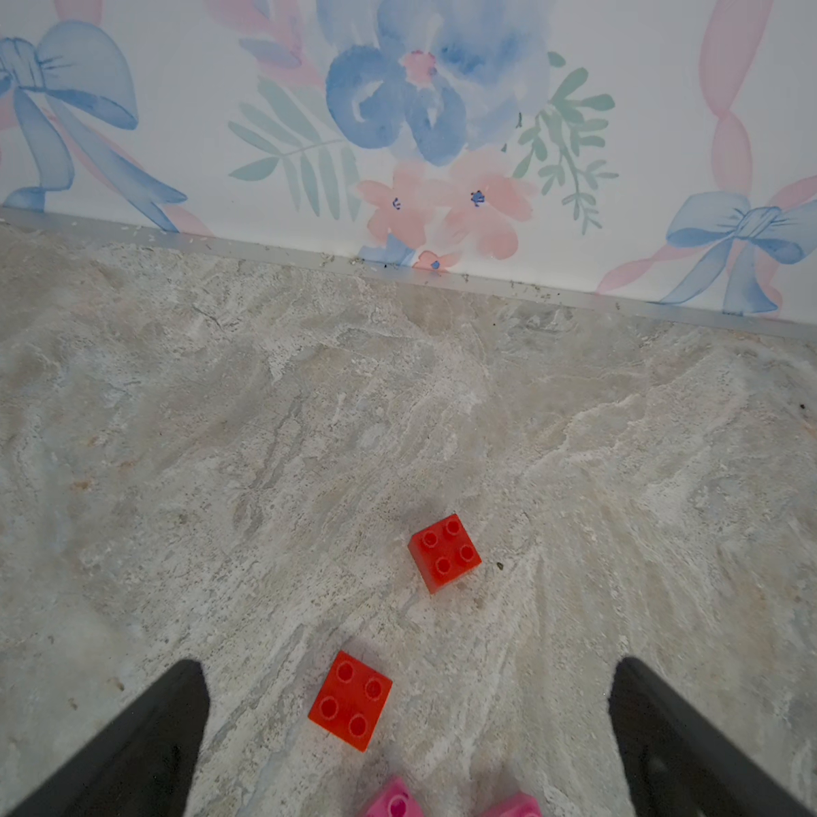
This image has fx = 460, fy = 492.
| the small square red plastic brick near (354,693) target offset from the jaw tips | left: 28 mm; down: 128 mm; forward: 82 mm |
